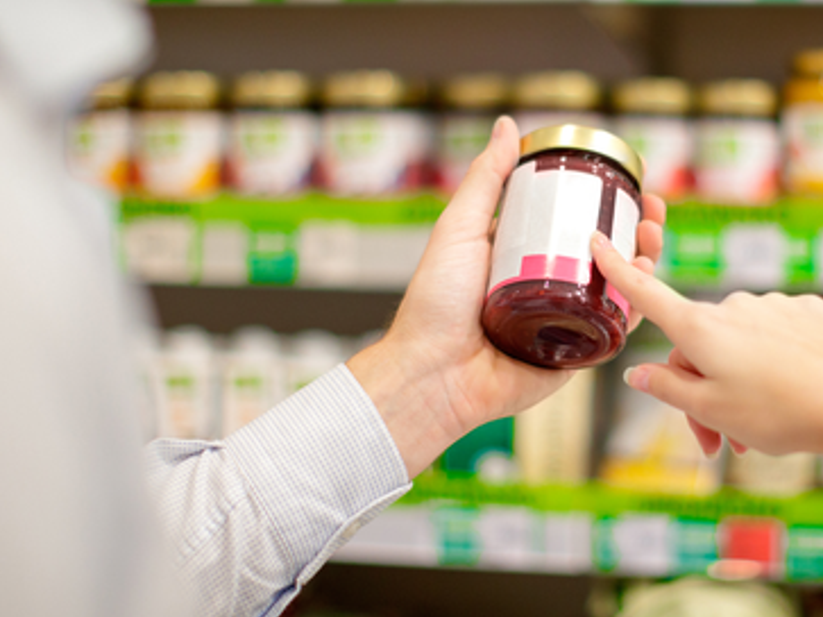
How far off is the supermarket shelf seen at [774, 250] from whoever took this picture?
Around 37.4 in.
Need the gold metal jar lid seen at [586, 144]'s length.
About 2.5 in, I think.
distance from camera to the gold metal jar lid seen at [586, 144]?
Depth: 25.3 in.
